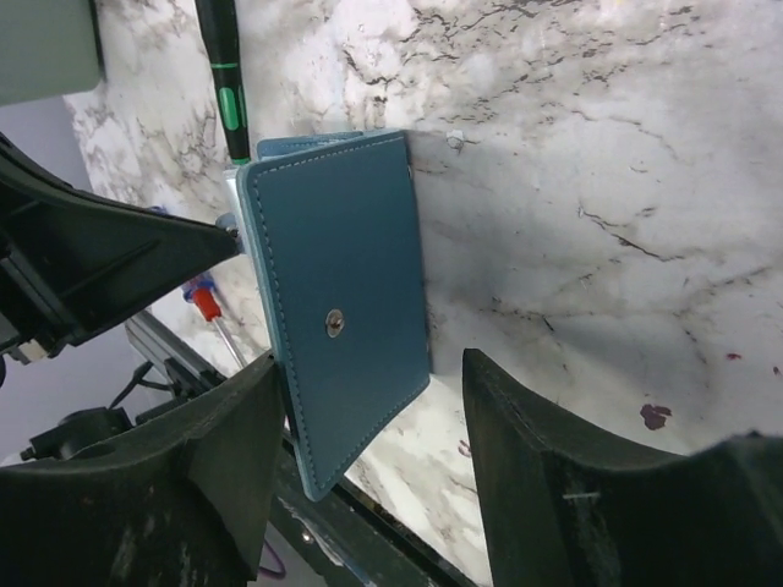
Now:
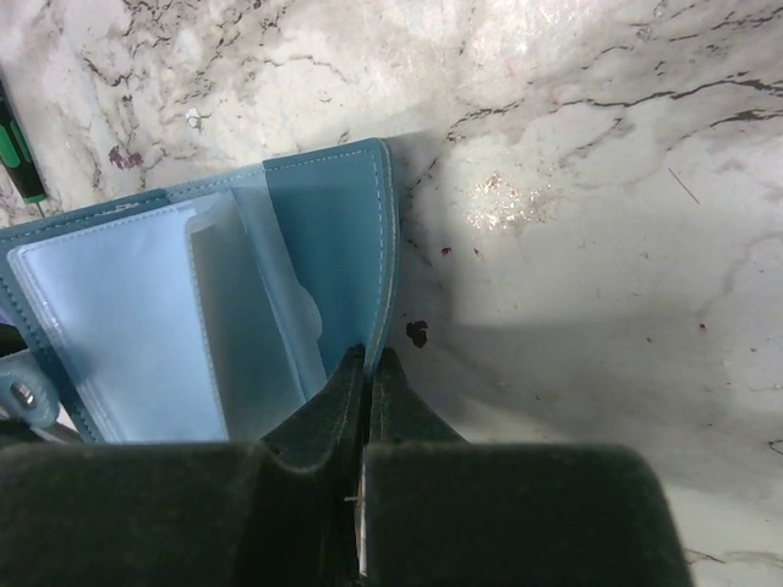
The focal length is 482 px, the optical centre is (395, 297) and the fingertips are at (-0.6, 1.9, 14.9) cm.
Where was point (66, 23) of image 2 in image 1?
[335, 14]
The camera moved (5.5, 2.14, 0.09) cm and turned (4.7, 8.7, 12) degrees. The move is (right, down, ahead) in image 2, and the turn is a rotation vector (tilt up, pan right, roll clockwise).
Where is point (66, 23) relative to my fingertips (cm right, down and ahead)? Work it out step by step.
Match in image 1: (335, 14)
Lens distortion: small
With the camera's turn undone = (335, 14) rotated by (-4.7, -8.7, -12) degrees = (209, 81)
Parallax in x = 209 − 66 = 143 px
Pixels from centre = 209 − 395 = -186 px
Depth = (focal length × move right − pixels from centre × move ahead) / parallax = (482 × 5.5 − (-186) × 0.09) / 143 = (2651 − (-16.74)) / 143 = 2667.74 / 143 = 18.7 cm
Right of the camera ≈ -13.0 cm
Down from the camera ≈ -10.8 cm
Offset = (right, down, depth) − fingertips = (-13.0, -10.8, 18.7) − (-0.6, 1.9, 14.9) = (-12.4, -12.7, 3.8) cm
Between the fingers? no
